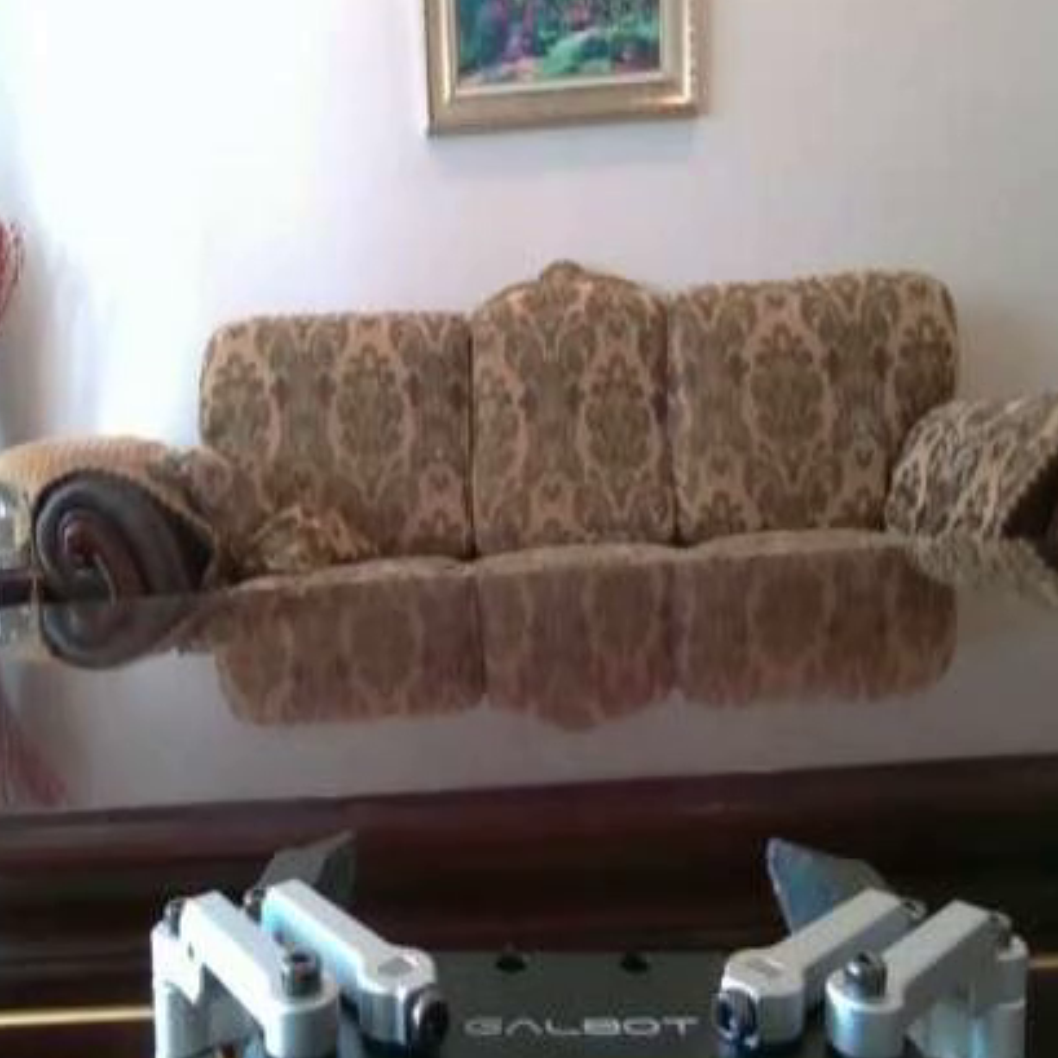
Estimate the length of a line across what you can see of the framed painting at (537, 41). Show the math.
Actual span ≈ 81.0 cm
Endpoints: (428, 41), (702, 41)
Span in pixels = 702 − 428 = 274 px
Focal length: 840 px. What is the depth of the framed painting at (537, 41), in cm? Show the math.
Depth = focal length × actual span / span in pixels = 840 × 81.0 / 274 = 248.3 cm
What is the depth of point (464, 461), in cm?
228.3
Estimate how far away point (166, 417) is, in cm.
264.4
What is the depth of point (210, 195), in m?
2.589
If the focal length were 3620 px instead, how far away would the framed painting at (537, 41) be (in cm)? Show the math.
Depth = focal length × actual span / span in pixels = 3620 × 81.0 / 274 = 1070.1 cm
